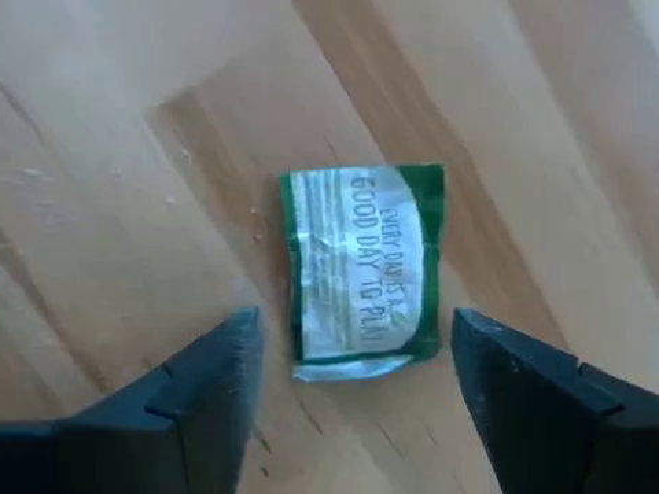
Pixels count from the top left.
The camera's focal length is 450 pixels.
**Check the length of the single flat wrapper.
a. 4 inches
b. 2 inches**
b

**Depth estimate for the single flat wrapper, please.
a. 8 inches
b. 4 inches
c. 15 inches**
b

